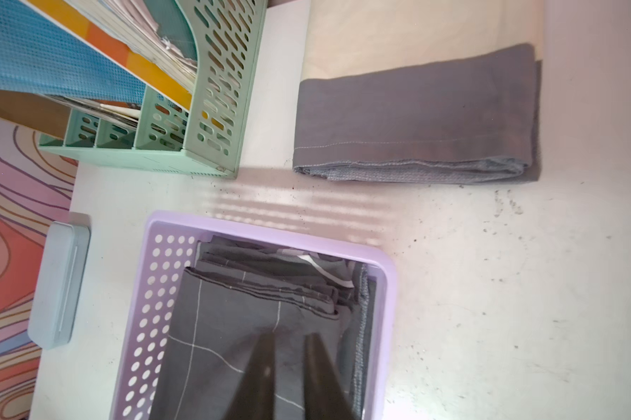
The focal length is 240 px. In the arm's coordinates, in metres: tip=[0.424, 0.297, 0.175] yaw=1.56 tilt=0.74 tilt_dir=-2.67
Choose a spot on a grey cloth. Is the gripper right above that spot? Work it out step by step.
Grey cloth: pixel (434, 122)
Going straight down, the gripper lands at: (356, 297)
Offset right in the image ≈ 0.075 m
Offset up in the image ≈ 0.148 m
Image right, in the arm's axes = (cos(yaw), sin(yaw)) = (cos(1.56), sin(1.56)) = (0.011, 1.000)
Image up, in the arm's axes = (-sin(yaw), cos(yaw)) = (-1.000, 0.011)
Move = offset right · image right + offset up · image up = 0.075 · (0.011, 1.000) + 0.148 · (-1.000, 0.011) = (-0.147, 0.077) m
New position = tip + move = (0.424, 0.297) + (-0.147, 0.077) = (0.277, 0.374) m
Length of the move = √((-0.147)² + 0.077²) = 0.166 m
Lined up (within 0.02 m)? 0.166 ≥ 0.02, so no
